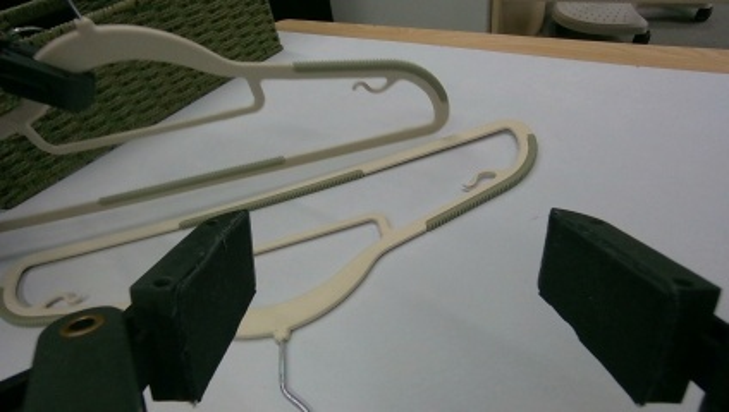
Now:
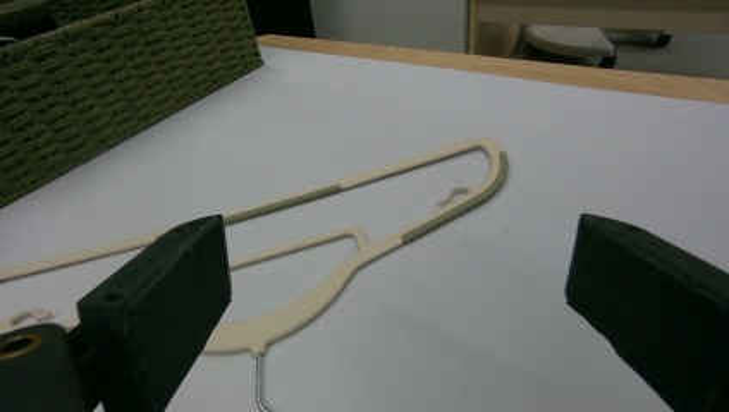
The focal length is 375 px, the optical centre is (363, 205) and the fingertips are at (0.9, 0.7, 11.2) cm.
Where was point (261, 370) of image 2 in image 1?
[285, 356]
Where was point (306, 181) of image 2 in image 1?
[328, 166]
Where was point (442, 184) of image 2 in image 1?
[468, 168]
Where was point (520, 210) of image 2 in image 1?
[550, 194]
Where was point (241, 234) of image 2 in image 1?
[263, 220]
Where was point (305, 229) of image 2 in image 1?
[327, 214]
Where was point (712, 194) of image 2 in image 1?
out of view
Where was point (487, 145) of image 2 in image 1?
[515, 127]
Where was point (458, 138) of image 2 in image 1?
[485, 120]
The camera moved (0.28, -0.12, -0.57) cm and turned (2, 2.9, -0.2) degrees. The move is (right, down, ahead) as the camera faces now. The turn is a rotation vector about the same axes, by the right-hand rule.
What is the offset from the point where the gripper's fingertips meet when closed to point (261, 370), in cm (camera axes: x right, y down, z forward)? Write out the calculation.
In image 1: (285, 356)
Lens distortion: small
With the camera's turn undone = (285, 356) rotated by (-2, -2.9, 0.2) degrees = (263, 373)
Shift in y = 373 − 370 = 3 px, too small to triangulate
Estimated depth ≈ 19.6 cm
Right of the camera = (x − centre x) × depth ÷ focal length = (261 − 363) × 19.6 ÷ 375 = -5.3 cm
Down from the camera = (y − centre y) × depth ÷ focal length = (370 − 205) × 19.6 ÷ 375 = 8.6 cm
Offset = (right, down, depth) − fingertips = (-5.3, 8.6, 19.6) − (0.9, 0.7, 11.2) = (-6.2, 7.9, 8.4) cm
If I closed now, would that point be between the fingertips? no
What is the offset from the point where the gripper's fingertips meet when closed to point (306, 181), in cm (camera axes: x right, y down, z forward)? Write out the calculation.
In image 1: (328, 166)
Lens distortion: small
With the camera's turn undone = (328, 166) rotated by (-2, -2.9, 0.2) degrees = (309, 179)
Shift in x = 309 − 306 = 3 px, too small to triangulate
Estimated depth ≈ 31.5 cm
Right of the camera = (x − centre x) × depth ÷ focal length = (306 − 363) × 31.5 ÷ 375 = -4.8 cm
Down from the camera = (y − centre y) × depth ÷ focal length = (181 − 205) × 31.5 ÷ 375 = -2.0 cm
Offset = (right, down, depth) − fingertips = (-4.8, -2.0, 31.5) − (0.9, 0.7, 11.2) = (-5.7, -2.7, 20.3) cm
If I closed now, would that point be between the fingertips? no
